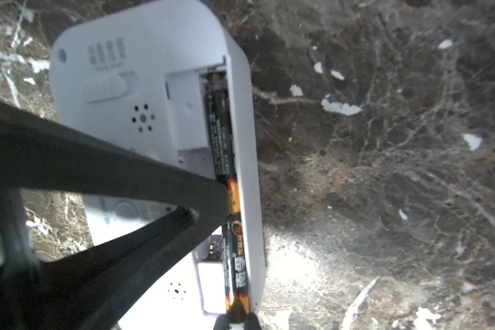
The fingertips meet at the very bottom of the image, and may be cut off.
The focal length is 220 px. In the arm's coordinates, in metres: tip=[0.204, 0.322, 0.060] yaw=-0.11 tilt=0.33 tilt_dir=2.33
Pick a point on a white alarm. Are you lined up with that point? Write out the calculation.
White alarm: pixel (144, 44)
Going straight down, the gripper lands at: (236, 323)
Error right in the image ≈ -0.032 m
Error up in the image ≈ 0.101 m
Image right, in the arm's axes = (cos(yaw), sin(yaw)) = (cos(-0.11), sin(-0.11)) = (0.994, -0.110)
Image up, in the arm's axes = (-sin(yaw), cos(yaw)) = (0.110, 0.994)
Move = error right × image right + error up × image up = -0.032 × (0.994, -0.110) + 0.101 × (0.110, 0.994) = (-0.021, 0.104) m
Target = tip + move = (0.204, 0.322) + (-0.021, 0.104) = (0.183, 0.426) m
Distance to move = √((-0.021)² + 0.104²) = 0.106 m
Lined up (within 0.02 m)? 0.106 ≥ 0.02, so no
